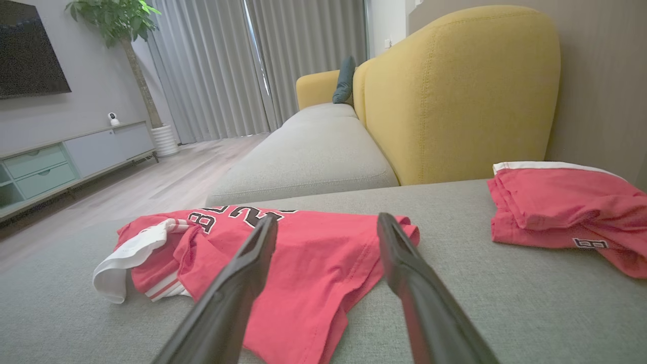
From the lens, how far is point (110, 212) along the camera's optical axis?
167.3cm

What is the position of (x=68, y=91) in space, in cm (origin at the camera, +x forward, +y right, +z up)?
(219.5, -238.0, 103.2)

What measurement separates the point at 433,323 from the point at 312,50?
12.920ft

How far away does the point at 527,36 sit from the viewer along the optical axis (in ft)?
1.490

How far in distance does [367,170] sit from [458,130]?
238 millimetres

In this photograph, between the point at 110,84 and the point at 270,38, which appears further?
the point at 270,38

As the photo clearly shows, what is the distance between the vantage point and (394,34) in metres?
1.887

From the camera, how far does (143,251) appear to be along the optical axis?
271mm

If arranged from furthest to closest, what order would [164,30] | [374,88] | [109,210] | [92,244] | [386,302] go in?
1. [164,30]
2. [109,210]
3. [374,88]
4. [92,244]
5. [386,302]

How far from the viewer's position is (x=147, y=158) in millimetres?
3079

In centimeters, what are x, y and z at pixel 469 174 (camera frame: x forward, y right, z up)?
(56.9, 33.4, 6.5)

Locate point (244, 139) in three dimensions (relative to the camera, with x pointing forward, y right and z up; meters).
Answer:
(3.566, -1.134, 0.906)

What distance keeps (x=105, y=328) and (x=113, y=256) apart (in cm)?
7.4

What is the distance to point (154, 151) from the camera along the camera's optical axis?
9.600 feet

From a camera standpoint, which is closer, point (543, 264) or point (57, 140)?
point (543, 264)

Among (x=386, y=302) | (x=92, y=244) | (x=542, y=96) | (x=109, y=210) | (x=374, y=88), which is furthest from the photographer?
(x=109, y=210)

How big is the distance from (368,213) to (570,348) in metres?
0.248

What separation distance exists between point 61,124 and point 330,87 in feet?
8.477

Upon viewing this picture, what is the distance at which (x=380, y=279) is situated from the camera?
25.0cm

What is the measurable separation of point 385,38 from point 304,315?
255.4 centimetres

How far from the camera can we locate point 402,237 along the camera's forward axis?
9.1 centimetres

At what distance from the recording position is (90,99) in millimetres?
2470

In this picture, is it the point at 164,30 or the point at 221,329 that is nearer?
the point at 221,329
